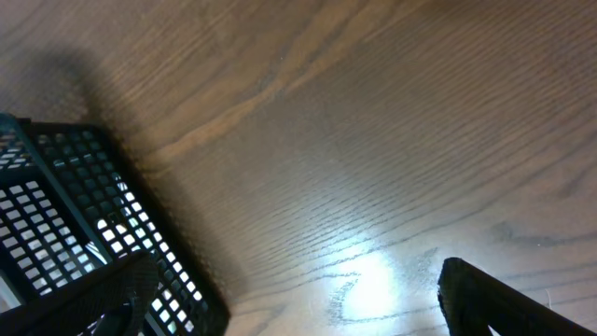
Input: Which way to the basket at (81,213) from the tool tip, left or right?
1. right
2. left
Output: 2. left
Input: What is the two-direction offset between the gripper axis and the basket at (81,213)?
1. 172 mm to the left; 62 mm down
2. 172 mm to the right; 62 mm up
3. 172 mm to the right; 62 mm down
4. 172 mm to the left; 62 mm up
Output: 1. 172 mm to the left; 62 mm down
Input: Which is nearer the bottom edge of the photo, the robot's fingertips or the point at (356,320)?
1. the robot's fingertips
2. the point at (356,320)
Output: 2. the point at (356,320)
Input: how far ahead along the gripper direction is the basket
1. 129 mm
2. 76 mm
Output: 1. 129 mm
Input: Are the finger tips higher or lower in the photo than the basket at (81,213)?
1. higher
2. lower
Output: 2. lower
